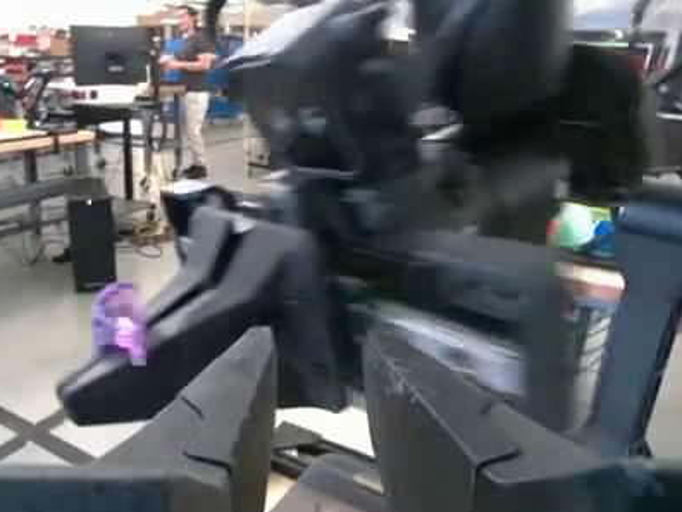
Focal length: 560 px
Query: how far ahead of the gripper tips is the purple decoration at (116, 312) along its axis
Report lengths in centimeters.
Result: 5.6 centimeters from the fingertips.
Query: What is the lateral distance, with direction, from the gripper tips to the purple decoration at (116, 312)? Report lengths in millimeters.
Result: Probably 58 millimeters left.
